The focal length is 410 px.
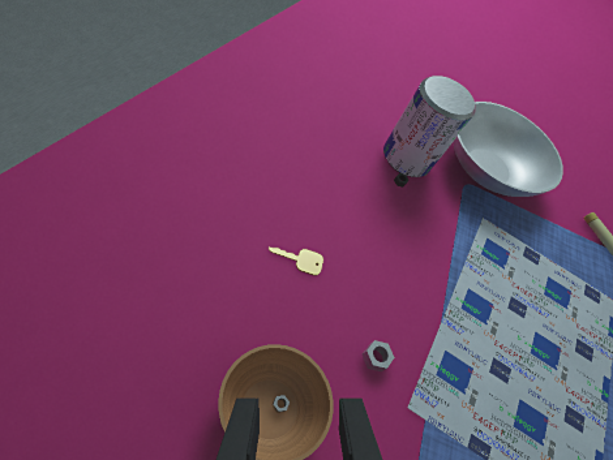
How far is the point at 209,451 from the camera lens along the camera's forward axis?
0.323 meters

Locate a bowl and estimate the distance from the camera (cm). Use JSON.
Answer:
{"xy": [271, 382], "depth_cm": 36.4}

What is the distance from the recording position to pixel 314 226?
482 millimetres

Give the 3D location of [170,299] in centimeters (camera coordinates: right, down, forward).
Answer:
(-13.0, 6.7, 38.6)

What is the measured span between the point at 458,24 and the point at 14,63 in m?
1.754

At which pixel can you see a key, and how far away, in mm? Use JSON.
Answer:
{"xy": [303, 259], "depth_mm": 448}

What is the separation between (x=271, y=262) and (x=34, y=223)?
23.3 centimetres

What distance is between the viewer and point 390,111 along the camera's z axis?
642 millimetres

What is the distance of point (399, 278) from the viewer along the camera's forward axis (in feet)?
1.553

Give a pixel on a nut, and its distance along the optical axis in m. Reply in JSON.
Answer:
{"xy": [286, 403], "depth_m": 0.351}

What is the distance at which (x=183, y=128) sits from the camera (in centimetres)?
51.0

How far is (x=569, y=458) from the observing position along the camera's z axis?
15.91 inches

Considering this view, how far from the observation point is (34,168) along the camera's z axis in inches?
16.71

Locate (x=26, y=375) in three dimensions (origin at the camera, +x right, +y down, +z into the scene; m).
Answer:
(-0.225, 0.118, 0.319)

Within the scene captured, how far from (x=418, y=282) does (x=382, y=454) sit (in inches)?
7.70

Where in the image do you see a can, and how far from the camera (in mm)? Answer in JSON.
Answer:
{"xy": [428, 125], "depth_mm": 502}

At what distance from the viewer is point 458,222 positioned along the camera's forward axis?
0.549 m
